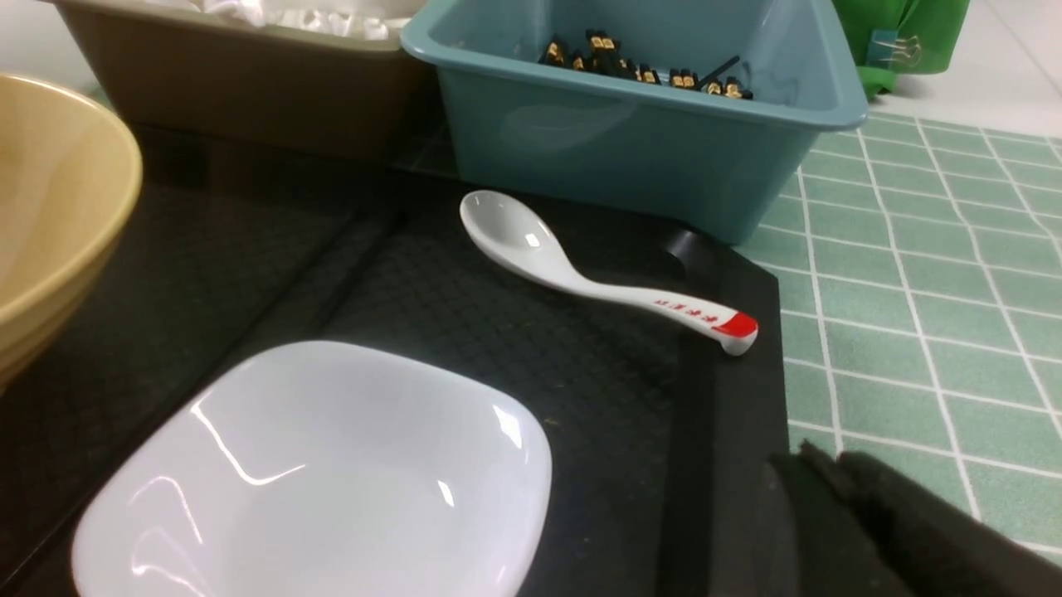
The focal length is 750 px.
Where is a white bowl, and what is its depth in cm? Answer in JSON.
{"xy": [341, 478], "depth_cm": 26.4}
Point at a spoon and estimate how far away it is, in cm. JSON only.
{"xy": [507, 229], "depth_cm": 38.8}
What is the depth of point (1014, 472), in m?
0.300
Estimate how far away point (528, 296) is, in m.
0.365
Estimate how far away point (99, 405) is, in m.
0.294
